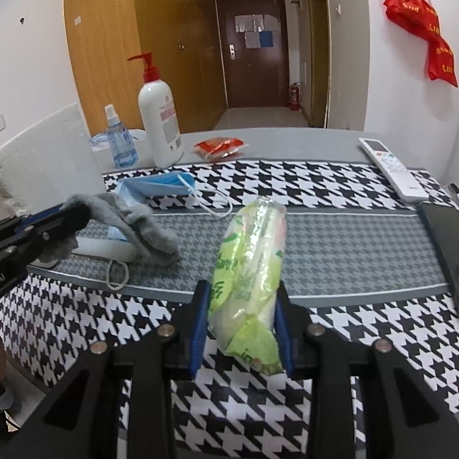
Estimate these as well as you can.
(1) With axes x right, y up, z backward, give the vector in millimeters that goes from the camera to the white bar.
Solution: (-148, -22, -219)
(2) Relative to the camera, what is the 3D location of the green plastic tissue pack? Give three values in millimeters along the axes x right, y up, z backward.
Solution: (5, -11, -112)
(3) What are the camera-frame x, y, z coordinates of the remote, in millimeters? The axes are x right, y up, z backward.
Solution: (218, 87, -275)
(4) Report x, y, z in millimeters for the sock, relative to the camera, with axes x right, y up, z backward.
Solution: (-68, -3, -167)
